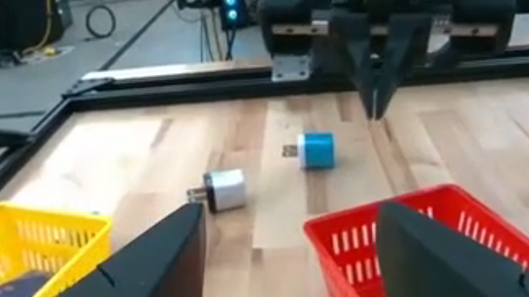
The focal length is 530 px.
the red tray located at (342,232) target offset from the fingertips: right by 0.05 meters, then down by 0.12 meters, then forward by 0.20 meters
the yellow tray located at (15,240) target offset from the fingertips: left by 0.19 meters, then down by 0.16 meters, then forward by 0.25 meters
